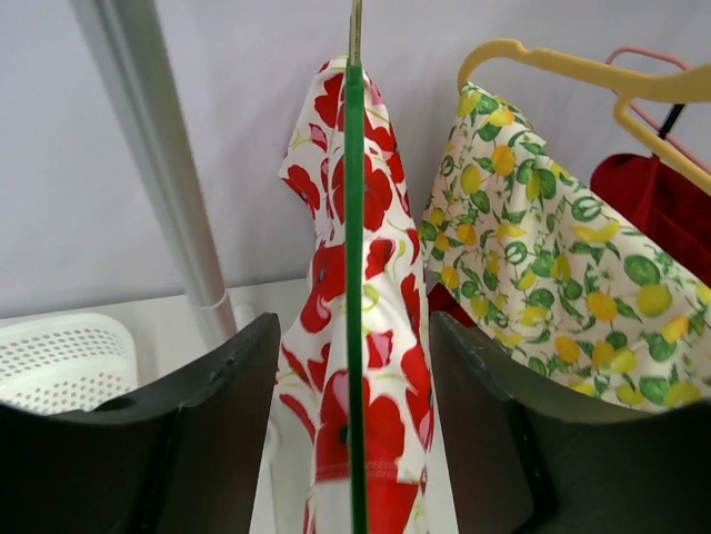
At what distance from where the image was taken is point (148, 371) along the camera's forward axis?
57.1 centimetres

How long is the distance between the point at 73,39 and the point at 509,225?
363mm

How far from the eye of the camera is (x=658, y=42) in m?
0.440

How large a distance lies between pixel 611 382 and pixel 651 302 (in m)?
0.068

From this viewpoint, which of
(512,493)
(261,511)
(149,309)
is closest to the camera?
(512,493)

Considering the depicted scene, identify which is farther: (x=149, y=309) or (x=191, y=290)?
(x=149, y=309)

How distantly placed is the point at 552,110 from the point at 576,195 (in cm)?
24.2

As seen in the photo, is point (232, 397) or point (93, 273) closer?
point (232, 397)

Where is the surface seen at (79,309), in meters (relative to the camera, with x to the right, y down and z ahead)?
(-0.399, 0.064, 0.609)

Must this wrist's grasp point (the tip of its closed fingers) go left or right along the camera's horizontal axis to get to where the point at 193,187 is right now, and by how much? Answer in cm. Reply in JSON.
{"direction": "left", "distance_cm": 6.1}

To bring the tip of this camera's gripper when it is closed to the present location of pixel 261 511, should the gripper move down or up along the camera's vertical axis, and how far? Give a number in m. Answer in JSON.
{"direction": "down", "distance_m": 0.253}

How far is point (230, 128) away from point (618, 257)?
35.0cm

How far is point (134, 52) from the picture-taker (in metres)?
0.117

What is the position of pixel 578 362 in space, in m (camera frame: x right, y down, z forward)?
(0.169, 0.075, 0.333)

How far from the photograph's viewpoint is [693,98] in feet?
0.725

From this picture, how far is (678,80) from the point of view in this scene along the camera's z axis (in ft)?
0.731

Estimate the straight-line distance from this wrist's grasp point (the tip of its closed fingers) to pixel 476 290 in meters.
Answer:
0.273

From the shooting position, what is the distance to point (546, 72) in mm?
447

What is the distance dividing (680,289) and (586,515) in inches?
10.49

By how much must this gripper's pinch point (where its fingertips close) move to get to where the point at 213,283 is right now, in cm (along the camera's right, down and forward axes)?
(-7.0, -0.9, 6.5)

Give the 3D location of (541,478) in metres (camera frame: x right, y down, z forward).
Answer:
(0.026, 0.030, 0.061)

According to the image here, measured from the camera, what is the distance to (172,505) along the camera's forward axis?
0.068 m

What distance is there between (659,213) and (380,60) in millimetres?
307

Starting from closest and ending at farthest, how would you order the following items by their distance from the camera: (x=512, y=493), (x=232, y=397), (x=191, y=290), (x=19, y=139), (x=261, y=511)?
(x=512, y=493) → (x=232, y=397) → (x=191, y=290) → (x=19, y=139) → (x=261, y=511)

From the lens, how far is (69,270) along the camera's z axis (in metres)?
0.541

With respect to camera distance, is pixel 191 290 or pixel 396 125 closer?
pixel 191 290

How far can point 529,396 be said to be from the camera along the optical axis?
0.077 metres
